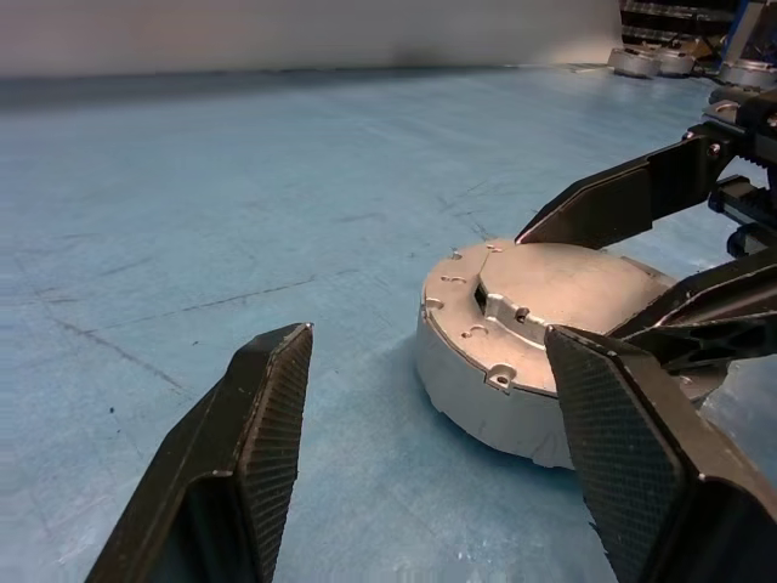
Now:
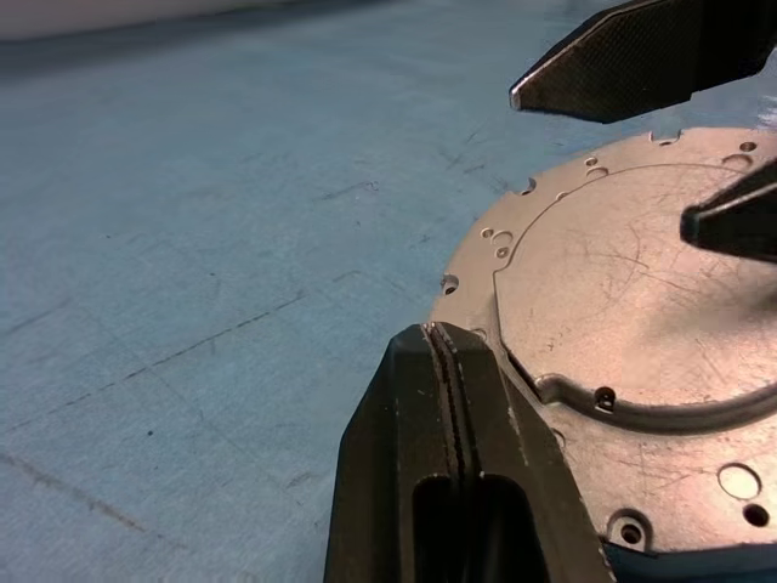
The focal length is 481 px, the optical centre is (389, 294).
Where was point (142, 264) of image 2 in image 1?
[202, 244]
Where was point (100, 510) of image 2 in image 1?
[160, 377]
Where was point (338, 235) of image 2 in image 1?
[346, 245]
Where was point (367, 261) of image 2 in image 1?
[364, 265]
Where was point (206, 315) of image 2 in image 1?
[243, 281]
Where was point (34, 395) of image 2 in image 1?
[122, 311]
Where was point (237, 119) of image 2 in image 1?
[285, 156]
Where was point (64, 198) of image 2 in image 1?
[149, 195]
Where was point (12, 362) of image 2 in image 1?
[109, 290]
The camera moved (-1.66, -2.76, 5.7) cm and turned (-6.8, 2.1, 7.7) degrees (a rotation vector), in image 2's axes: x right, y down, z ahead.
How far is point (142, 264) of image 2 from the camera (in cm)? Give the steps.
Same point in image 1: (202, 244)
Lens distortion: small
Without the rotation = (202, 244) rotated by (6.8, -2.1, -7.7) degrees = (169, 212)
Disparity in y = 212 - 264 = -52 px
Pixels from centre = 212 - 294 = -82 px
Depth = (focal length * move down - pixels from centre * move ahead) / disparity = (481 * (-2.76) - (-82) * 5.7) / (-52) = (-1327.56 - (-467.4)) / (-52) = -860.16 / (-52) = 16.5 cm
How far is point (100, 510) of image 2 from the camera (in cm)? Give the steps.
Same point in image 1: (160, 377)
Lens distortion: small
Without the rotation = (160, 377) rotated by (6.8, -2.1, -7.7) degrees = (152, 351)
Disparity in y = 351 - 510 = -159 px
Pixels from centre = 351 - 294 = 57 px
Depth = (focal length * move down - pixels from centre * move ahead) / disparity = (481 * (-2.76) - 57 * 5.7) / (-159) = (-1327.56 - 324.9) / (-159) = -1652.46 / (-159) = 10.4 cm
